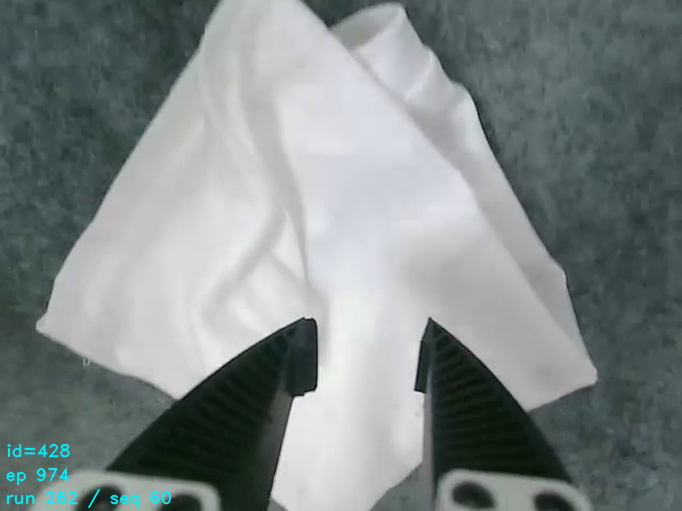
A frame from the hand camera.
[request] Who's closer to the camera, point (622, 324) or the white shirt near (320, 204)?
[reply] In this photo, of point (622, 324) and the white shirt near (320, 204), the one closer to the camera is the white shirt near (320, 204).
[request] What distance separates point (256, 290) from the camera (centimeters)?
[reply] Point (256, 290) is at a depth of 19.6 cm.
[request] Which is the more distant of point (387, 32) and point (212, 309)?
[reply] Of point (387, 32) and point (212, 309), the more remote from the camera is point (212, 309).
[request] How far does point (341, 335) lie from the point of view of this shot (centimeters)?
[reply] The image puts point (341, 335) at a depth of 20.2 cm.
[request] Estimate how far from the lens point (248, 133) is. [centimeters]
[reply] Seen from the camera, point (248, 133) lies at a depth of 17.1 cm.
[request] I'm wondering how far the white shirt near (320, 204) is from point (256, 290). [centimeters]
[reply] The distance separating point (256, 290) and the white shirt near (320, 204) is roughly 4.6 cm.
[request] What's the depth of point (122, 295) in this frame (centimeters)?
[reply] The camera is separated from point (122, 295) by 19.2 cm.
